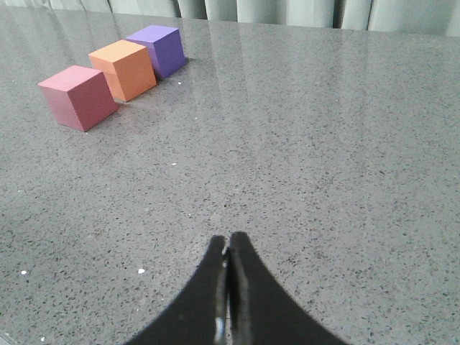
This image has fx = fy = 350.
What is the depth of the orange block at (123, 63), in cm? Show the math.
Real size ~ 8.0 cm
Edge pixels: (113, 43), (138, 94)
Apparent size = sqrt((138 - 113)**2 + (94 - 43)**2) = 57 px
Depth = focal length * real size / apparent size = 350 * 8.0 / 57 = 49.1 cm
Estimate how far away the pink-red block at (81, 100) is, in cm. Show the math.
Real size ~ 8.4 cm
Edge pixels: (65, 69), (94, 125)
Apparent size = sqrt((94 - 65)**2 + (125 - 69)**2) = 63 px
Depth = focal length * real size / apparent size = 350 * 8.4 / 63 = 46.7 cm
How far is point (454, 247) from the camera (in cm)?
27.1
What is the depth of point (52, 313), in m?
0.27
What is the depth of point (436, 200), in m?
0.31
